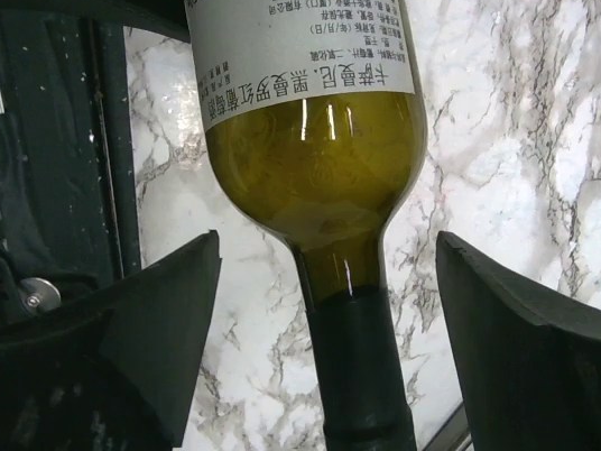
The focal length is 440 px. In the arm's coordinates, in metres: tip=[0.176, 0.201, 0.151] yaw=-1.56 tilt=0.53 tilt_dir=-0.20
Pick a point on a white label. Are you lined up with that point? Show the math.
White label: pixel (294, 14)
Spot straight below the gripper: (327, 242)
Gap right in the picture ≈ -0.007 m
Gap up in the picture ≈ 0.072 m
Picture right, in the arm's axes = (cos(yaw), sin(yaw)) = (cos(-1.56), sin(-1.56)) = (0.011, -1.000)
Picture up, in the arm's axes = (-sin(yaw), cos(yaw)) = (1.000, 0.011)
Move = gap right × picture right + gap up × picture up = -0.007 × (0.011, -1.000) + 0.072 × (1.000, 0.011) = (0.072, 0.008) m
New position = tip + move = (0.176, 0.201) + (0.072, 0.008) = (0.248, 0.209) m
Length of the move = √(0.072² + 0.008²) = 0.072 m
Lined up (within 0.02 m)? 0.072 ≥ 0.02, so no
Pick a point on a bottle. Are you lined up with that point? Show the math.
Bottle: pixel (314, 114)
Spot straight below the gripper: (327, 242)
Gap right in the picture ≈ -0.003 m
Gap up in the picture ≈ 0.047 m
Picture right, in the arm's axes = (cos(yaw), sin(yaw)) = (cos(-1.56), sin(-1.56)) = (0.011, -1.000)
Picture up, in the arm's axes = (-sin(yaw), cos(yaw)) = (1.000, 0.011)
Move = gap right × picture right + gap up × picture up = -0.003 × (0.011, -1.000) + 0.047 × (1.000, 0.011) = (0.047, 0.004) m
New position = tip + move = (0.176, 0.201) + (0.047, 0.004) = (0.223, 0.205) m
Length of the move = √(0.047² + 0.004²) = 0.047 m
Lined up (within 0.02 m)? 0.047 ≥ 0.02, so no
